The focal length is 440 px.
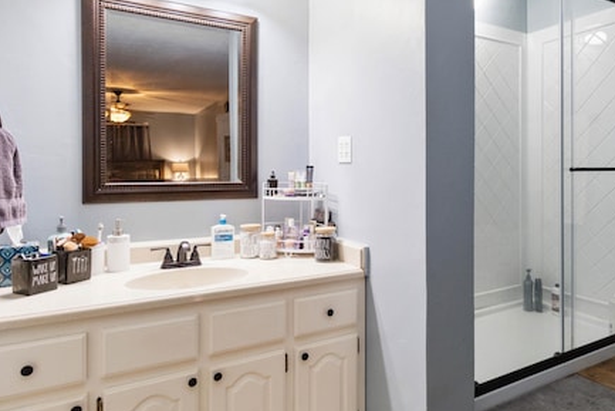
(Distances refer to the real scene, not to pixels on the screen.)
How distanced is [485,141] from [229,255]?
5.76ft

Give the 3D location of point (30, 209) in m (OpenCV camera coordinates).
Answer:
(-1.06, 0.01, 1.85)

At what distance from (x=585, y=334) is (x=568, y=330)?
0.14m

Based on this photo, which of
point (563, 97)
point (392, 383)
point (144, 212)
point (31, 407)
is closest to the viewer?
point (31, 407)

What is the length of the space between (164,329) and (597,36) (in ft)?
9.03

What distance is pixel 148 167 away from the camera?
2032 millimetres

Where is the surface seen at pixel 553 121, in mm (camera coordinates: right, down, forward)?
(1526, -520, 2521)

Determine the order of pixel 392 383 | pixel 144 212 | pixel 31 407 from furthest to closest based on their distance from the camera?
1. pixel 144 212
2. pixel 392 383
3. pixel 31 407

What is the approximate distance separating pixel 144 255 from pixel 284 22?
51.6 inches

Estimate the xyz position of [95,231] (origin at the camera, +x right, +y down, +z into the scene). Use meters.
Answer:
(-0.87, 0.11, 1.95)

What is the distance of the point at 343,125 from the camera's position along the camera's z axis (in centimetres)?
197

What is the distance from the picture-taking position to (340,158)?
1995mm

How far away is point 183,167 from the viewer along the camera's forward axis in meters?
2.09

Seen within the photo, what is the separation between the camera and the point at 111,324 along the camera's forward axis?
1.43 m

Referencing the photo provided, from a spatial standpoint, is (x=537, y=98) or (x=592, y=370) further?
(x=537, y=98)

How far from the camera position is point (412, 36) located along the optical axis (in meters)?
1.49

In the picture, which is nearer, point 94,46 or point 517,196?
point 94,46

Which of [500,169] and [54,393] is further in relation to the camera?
[500,169]

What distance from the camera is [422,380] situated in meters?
1.50

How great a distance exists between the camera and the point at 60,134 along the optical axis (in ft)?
6.19

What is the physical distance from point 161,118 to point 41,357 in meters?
1.08

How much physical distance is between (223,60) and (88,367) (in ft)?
4.61

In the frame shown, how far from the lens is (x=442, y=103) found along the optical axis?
1.47 metres
